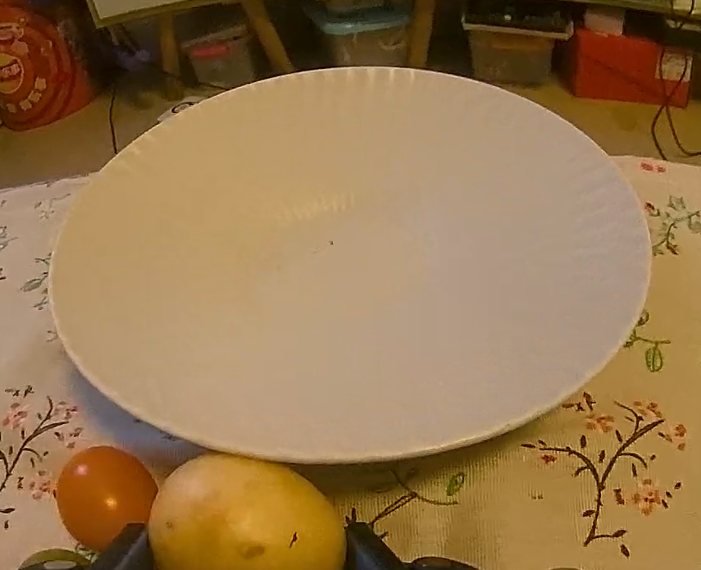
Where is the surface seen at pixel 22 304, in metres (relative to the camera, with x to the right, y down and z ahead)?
(-0.146, 0.005, 0.247)

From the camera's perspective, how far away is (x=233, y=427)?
0.15 metres

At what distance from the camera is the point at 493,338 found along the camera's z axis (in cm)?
18.5

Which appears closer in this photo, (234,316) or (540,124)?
(234,316)

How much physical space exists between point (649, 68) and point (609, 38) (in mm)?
90

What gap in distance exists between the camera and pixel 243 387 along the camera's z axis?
170 millimetres

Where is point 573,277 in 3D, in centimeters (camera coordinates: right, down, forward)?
(7.4, -0.5, 19.2)

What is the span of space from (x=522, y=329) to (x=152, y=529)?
0.398 ft

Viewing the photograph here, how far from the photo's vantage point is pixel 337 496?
0.551 feet

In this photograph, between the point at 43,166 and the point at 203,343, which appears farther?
the point at 43,166

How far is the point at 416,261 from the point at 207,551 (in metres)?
0.15

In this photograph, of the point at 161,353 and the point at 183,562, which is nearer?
the point at 183,562

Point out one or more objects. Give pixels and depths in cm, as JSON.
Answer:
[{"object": "red bag", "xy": [22, 57], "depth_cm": 103.4}, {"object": "yellow fruit", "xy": [248, 544], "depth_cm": 11.1}, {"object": "glossy orange tomato", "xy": [106, 508], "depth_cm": 15.3}, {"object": "empty white plate", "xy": [350, 298], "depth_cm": 22.5}]

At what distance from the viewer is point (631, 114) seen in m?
0.94

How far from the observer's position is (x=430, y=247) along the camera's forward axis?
0.780 ft

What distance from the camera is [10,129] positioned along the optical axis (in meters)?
1.16

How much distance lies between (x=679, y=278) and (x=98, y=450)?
0.22 meters

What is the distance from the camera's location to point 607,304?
0.565 ft
